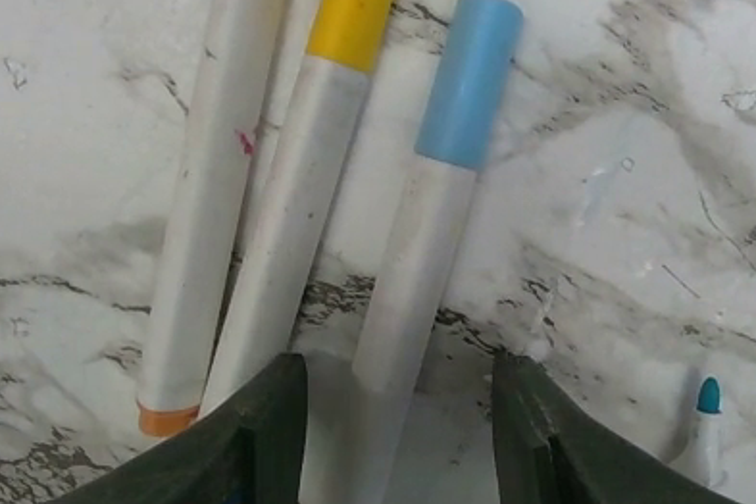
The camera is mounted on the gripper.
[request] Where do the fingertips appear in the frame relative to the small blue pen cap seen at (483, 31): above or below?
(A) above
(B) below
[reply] B
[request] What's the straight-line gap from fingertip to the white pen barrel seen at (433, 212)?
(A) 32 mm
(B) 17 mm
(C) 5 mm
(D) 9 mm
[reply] A
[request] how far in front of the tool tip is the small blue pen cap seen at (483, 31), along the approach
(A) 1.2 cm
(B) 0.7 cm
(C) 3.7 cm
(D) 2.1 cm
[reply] C
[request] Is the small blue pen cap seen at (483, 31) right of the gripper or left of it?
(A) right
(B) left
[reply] A
